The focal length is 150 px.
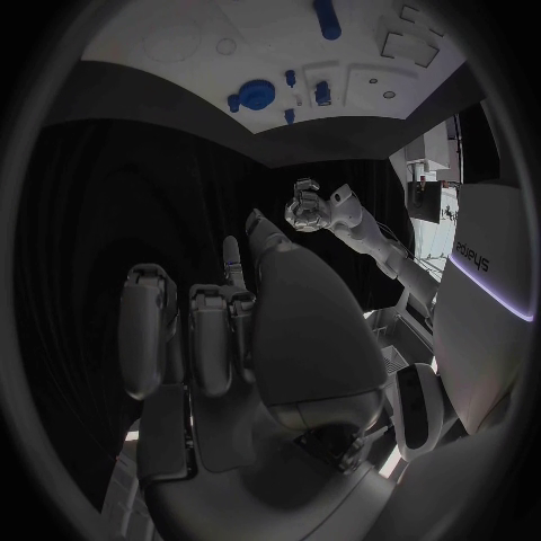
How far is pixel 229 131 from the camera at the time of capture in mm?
320

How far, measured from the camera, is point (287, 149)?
522 millimetres

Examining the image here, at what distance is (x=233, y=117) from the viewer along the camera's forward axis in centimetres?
25.4

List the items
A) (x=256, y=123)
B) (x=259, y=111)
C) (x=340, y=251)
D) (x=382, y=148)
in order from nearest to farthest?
1. (x=259, y=111)
2. (x=256, y=123)
3. (x=382, y=148)
4. (x=340, y=251)

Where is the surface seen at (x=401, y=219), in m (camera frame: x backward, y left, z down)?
(-1.272, -1.514, -0.455)

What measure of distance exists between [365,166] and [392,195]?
0.461m

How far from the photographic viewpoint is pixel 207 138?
32.6cm

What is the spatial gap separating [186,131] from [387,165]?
1.712m

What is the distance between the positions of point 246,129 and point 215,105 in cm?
14.3

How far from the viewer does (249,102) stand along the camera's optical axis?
0.189m

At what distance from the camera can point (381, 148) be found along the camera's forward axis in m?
0.408

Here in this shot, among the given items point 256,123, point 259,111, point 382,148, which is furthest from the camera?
point 382,148

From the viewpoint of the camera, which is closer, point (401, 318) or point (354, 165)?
point (354, 165)

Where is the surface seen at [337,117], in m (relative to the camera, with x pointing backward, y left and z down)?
(-0.267, -0.166, -0.289)

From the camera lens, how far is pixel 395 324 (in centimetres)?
258.7

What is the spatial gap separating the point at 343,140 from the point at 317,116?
203 mm

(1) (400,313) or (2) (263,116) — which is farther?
(1) (400,313)

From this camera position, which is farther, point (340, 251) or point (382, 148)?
point (340, 251)

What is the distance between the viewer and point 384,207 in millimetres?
1224

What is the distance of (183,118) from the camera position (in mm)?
212

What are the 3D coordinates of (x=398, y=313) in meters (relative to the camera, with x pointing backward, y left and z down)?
(-2.527, -2.867, 0.783)

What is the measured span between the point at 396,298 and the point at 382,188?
3.450 feet

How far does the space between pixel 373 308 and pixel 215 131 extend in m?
1.802
